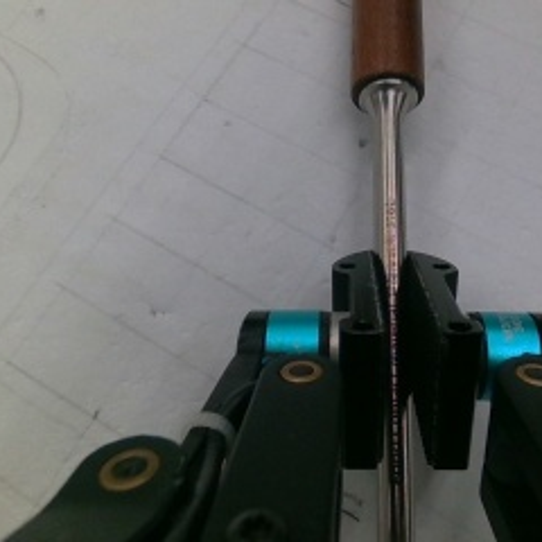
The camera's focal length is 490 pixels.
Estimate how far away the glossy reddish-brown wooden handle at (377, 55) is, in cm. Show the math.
Real size ≈ 1.4 cm
Endpoints: (353, 55), (423, 55)
Size in the image = 423 - 353 = 70 px
Depth = focal length * real size / size in the image = 490 * 1.4 / 70 = 9.8 cm
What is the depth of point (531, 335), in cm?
7.6
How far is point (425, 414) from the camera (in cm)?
8.0
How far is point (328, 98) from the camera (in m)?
0.128
